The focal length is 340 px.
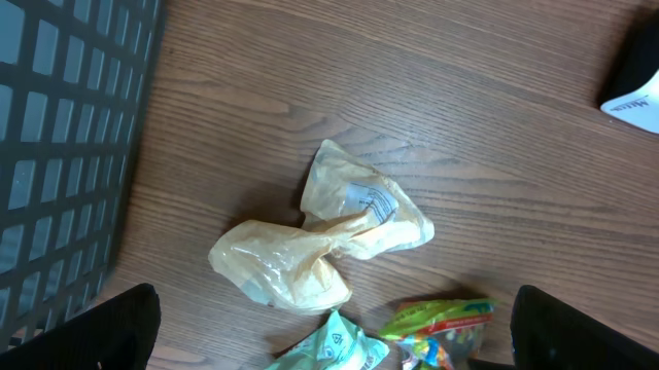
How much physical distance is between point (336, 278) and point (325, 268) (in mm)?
16

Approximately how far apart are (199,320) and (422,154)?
0.297 meters

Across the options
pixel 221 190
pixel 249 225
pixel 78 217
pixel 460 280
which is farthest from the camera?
pixel 460 280

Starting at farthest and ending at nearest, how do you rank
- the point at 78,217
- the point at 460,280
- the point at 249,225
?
the point at 460,280 > the point at 249,225 > the point at 78,217

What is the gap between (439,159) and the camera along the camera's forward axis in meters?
0.355

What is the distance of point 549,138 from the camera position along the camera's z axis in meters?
0.359

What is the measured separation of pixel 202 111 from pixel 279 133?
0.080m

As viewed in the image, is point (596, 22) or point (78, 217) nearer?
point (78, 217)

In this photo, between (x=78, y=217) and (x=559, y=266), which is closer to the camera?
(x=78, y=217)

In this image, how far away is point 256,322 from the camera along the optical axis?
0.360 metres

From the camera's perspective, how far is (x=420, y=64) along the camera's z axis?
345mm

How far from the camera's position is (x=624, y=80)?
0.332m

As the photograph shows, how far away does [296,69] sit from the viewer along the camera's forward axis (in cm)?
33.9

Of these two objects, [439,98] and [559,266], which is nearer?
[439,98]

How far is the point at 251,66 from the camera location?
336 mm

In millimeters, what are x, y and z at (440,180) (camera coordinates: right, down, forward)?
(117, -7, 356)

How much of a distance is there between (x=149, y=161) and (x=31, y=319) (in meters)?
0.167

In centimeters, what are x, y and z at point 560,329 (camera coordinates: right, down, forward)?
(5.2, 3.2, 7.5)

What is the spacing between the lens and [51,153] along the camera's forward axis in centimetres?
19.5

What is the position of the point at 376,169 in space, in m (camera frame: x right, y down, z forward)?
(0.048, -0.018, 0.353)

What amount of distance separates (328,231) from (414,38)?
216 millimetres

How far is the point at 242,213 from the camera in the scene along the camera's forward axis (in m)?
0.348

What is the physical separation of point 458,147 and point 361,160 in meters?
0.104
